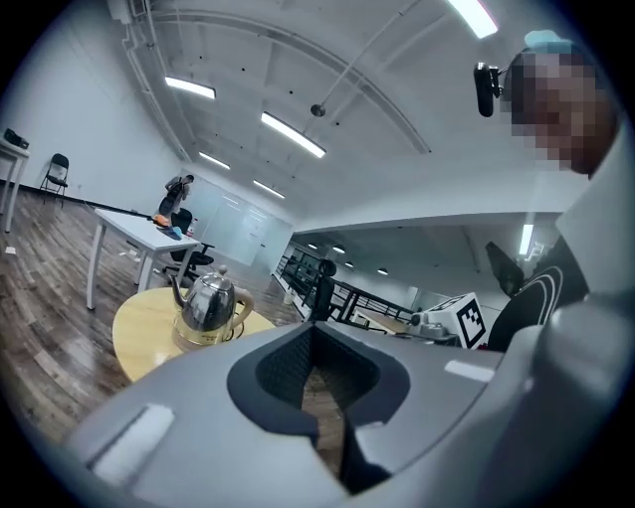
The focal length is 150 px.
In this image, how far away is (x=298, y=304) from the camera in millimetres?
3429

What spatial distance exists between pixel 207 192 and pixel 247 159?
2.05m

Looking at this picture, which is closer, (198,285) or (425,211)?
(198,285)

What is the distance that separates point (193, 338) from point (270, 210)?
252.33 inches

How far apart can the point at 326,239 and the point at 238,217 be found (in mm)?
4046

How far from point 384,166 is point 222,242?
5.91 meters

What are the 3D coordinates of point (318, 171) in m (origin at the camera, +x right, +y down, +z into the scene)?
(0.049, -2.522, 4.228)

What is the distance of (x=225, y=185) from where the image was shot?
521.7cm

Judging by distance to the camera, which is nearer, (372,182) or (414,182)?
(414,182)

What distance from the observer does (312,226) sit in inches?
201.25

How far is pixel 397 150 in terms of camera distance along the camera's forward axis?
2.35 m

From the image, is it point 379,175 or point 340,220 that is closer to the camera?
point 379,175

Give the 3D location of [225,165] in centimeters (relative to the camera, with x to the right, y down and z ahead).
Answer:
(-312.2, -301.4, 417.8)

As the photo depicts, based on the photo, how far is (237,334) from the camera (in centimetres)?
47.3

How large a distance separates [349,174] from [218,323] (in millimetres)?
4338

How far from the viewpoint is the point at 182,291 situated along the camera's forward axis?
0.53m

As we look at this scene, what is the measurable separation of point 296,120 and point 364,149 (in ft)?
5.36

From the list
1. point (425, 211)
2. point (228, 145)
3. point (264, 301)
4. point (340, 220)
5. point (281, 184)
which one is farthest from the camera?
point (281, 184)

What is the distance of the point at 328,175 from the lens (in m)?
4.23

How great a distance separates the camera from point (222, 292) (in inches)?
13.99

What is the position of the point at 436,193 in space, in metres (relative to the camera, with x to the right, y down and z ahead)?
(1.625, -0.824, 1.659)

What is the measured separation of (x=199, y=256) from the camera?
1883mm

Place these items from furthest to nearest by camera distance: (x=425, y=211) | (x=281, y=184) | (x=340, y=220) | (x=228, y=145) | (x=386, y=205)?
1. (x=281, y=184)
2. (x=228, y=145)
3. (x=340, y=220)
4. (x=386, y=205)
5. (x=425, y=211)
